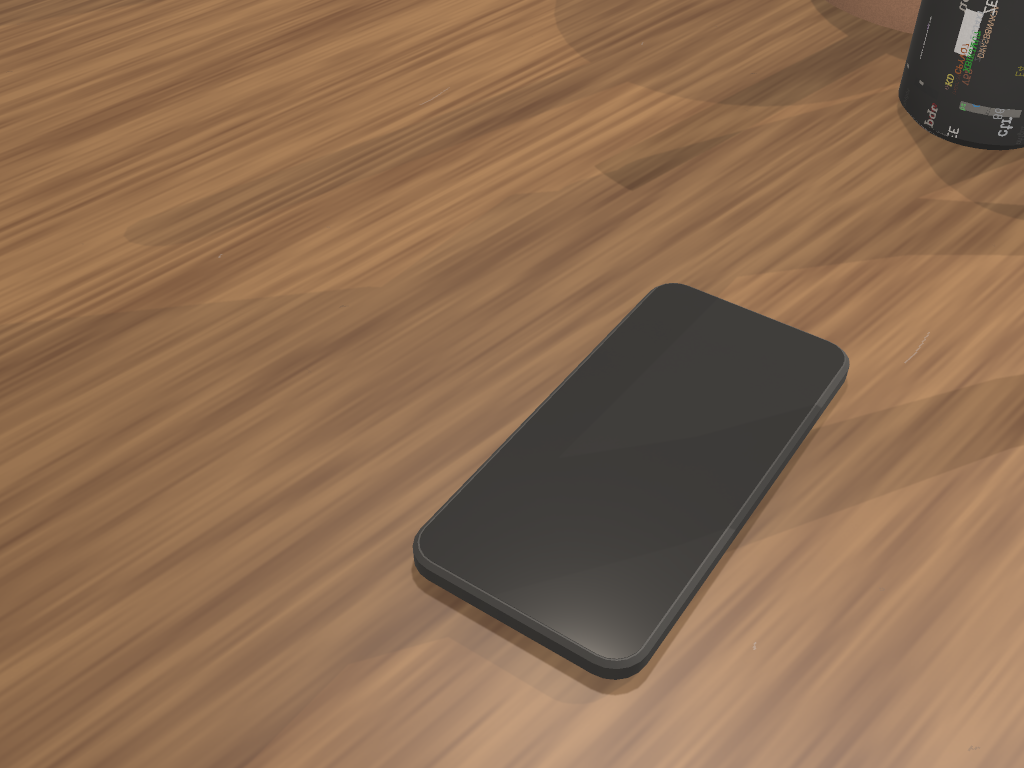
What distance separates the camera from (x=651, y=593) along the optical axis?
1.042 ft

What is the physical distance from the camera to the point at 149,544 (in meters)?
0.34

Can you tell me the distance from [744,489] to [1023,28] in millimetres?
247

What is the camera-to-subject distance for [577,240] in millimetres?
453

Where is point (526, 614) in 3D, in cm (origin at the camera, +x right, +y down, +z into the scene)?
(0.4, 6.2, 31.2)

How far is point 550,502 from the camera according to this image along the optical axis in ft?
1.12

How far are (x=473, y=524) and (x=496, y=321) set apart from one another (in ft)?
0.34

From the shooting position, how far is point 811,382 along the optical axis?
38.1 centimetres

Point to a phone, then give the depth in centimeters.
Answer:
(632, 478), 34.9 centimeters

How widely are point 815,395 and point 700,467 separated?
0.05 m

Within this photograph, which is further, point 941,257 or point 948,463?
point 941,257

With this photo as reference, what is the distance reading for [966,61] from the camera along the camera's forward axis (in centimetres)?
47.8

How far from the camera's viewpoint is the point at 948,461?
0.37 meters

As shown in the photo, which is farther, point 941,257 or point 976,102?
point 976,102

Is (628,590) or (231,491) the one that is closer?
(628,590)

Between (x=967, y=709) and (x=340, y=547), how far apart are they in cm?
17.7

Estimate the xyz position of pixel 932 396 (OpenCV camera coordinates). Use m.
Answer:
(0.141, 0.004, 0.388)

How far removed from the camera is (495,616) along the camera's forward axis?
0.32m
